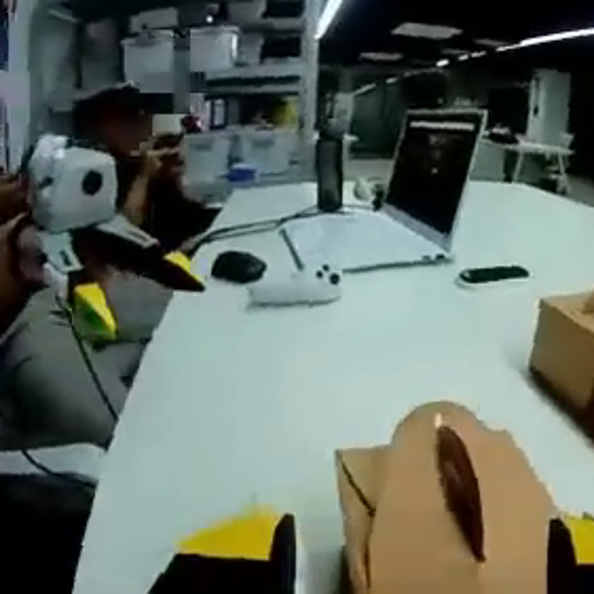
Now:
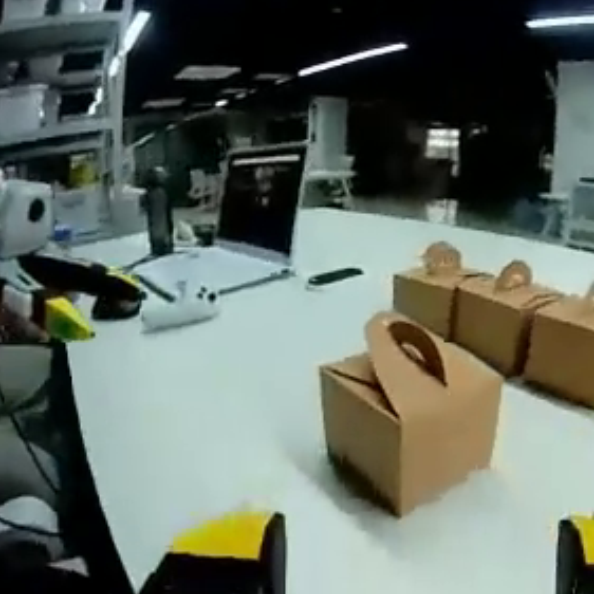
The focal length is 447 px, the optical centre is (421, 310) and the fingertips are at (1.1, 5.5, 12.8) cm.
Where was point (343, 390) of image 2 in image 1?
[347, 500]
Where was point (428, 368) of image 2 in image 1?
[461, 512]
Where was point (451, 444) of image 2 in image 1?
out of view
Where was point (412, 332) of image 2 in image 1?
[459, 450]
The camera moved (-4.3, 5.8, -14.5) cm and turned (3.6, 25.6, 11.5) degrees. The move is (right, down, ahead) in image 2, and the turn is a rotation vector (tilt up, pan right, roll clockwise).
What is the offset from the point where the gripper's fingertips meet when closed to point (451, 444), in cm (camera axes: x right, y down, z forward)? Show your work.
Same point in image 1: out of view, so can't triangulate
Depth ≈ 30.0 cm
Right of the camera ≈ 2.1 cm
Down from the camera ≈ 9.3 cm
From the fingertips = (right, down, depth) - fingertips = (2.1, 9.3, 30.0) - (1.1, 5.5, 12.8) = (1.0, 3.8, 17.2) cm
Between the fingers? no
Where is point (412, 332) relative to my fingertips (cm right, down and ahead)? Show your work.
Same point in image 1: (459, 450)
Lens distortion: small
Corrected for the turn = (459, 450) rotated by (-3.6, -25.6, -11.5) degrees = (285, 500)
Parallax in y = 500 - 332 = 168 px
Pixels from centre = 500 - 310 = 190 px
Depth = (focal length * move down - pixels from centre * move ahead) / parallax = (447 * 5.8 - 190 * (-14.5)) / 168 = (2592.6 - (-2755)) / 168 = 5347.6 / 168 = 31.8 cm
Right of the camera = (x - centre x) * depth / focal length = (412 - 421) * 31.8 / 447 = -0.6 cm
Down from the camera = (y - centre y) * depth / focal length = (332 - 310) * 31.8 / 447 = 1.6 cm
From the fingertips = (right, down, depth) - fingertips = (-0.6, 1.6, 31.8) - (1.1, 5.5, 12.8) = (-1.7, -3.9, 19.0) cm
Between the fingers? no
